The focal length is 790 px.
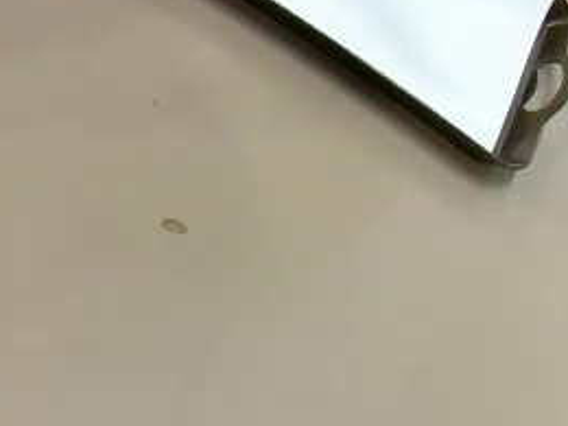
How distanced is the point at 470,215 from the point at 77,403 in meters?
0.340

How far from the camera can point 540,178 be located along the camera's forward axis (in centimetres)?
66.9

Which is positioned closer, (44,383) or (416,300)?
(44,383)

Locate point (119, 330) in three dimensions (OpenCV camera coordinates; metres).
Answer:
(-0.097, 0.069, 0.451)

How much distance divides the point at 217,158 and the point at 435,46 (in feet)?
0.848

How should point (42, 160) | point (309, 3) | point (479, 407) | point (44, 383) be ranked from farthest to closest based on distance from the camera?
point (309, 3), point (479, 407), point (42, 160), point (44, 383)

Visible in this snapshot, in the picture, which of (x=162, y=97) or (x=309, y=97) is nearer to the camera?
(x=162, y=97)

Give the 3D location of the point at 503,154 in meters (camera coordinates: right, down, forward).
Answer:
(0.183, -0.052, 0.642)

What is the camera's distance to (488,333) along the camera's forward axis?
21.99 inches

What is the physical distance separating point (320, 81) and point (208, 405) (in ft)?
0.926

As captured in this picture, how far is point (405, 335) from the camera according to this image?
52.9 cm

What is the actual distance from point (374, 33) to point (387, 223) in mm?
185

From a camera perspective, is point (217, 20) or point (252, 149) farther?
point (217, 20)

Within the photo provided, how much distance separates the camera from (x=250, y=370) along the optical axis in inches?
18.55

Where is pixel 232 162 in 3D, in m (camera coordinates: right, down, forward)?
(-0.035, -0.035, 0.544)

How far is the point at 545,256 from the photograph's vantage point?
2.044 feet

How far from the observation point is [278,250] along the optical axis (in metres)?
0.522

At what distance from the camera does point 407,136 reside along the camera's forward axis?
625 mm

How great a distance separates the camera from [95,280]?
1.512ft

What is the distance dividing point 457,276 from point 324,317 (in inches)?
4.82

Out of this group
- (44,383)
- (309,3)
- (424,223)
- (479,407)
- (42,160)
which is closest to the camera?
(44,383)

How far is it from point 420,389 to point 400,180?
16.5 centimetres

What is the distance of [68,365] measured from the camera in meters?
0.428
